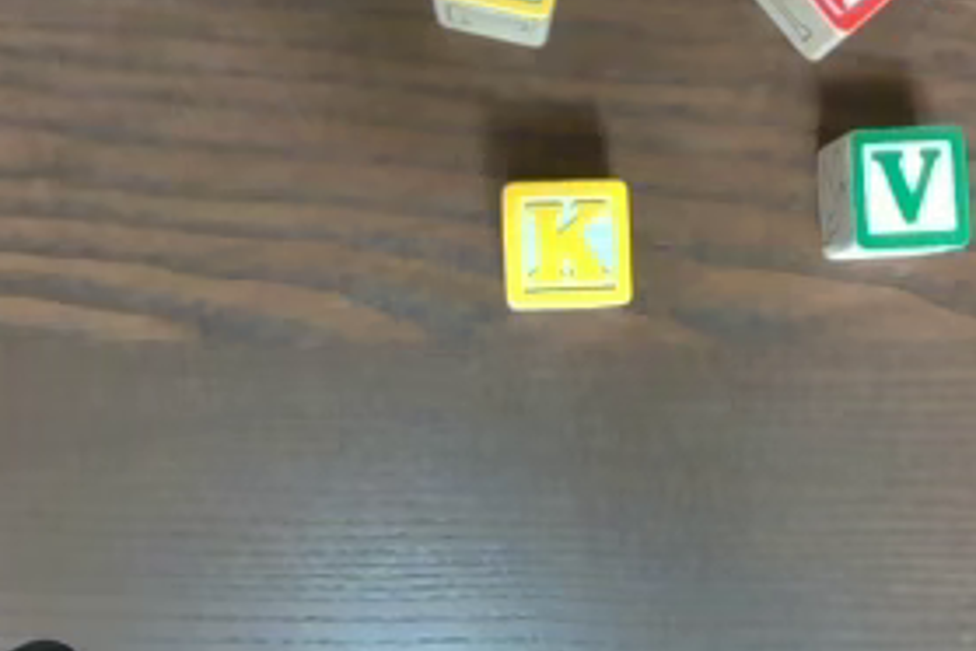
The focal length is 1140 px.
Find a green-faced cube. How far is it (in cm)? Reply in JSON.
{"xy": [893, 169], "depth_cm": 28.3}
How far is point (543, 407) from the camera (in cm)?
30.3
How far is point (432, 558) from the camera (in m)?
0.299
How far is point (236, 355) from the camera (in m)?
0.295
